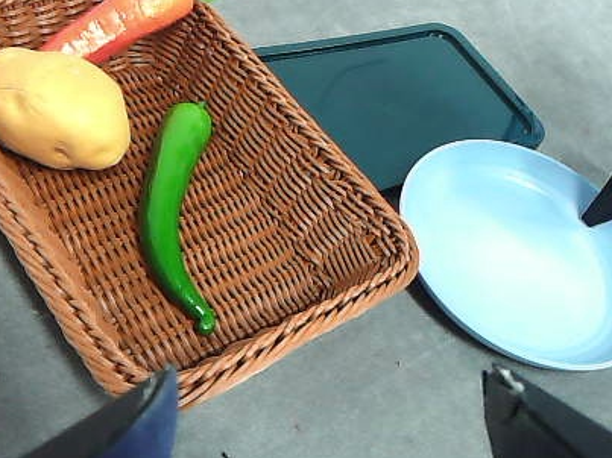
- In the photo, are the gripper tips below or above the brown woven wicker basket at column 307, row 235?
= below
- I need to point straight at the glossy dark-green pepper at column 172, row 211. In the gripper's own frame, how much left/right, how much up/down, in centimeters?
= 9.4 left, 4.8 down
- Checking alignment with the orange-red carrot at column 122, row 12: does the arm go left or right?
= left
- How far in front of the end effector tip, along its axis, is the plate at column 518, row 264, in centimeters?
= 35.4
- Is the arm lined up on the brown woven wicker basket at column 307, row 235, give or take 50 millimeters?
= no
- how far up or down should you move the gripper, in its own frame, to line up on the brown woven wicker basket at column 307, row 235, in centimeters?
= 7.3 down
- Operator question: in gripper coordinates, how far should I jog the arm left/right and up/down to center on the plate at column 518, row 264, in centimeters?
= 13.6 right, 11.5 down
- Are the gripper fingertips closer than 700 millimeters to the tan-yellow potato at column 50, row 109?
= yes
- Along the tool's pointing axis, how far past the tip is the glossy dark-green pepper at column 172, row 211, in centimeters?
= 26.9
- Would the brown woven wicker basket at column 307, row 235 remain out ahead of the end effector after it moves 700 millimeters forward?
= no
